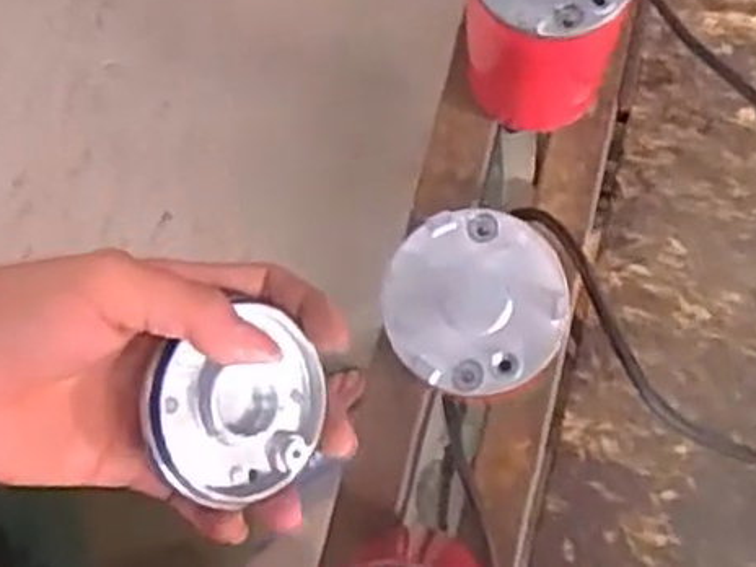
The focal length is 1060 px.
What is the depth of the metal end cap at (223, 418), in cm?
39.7
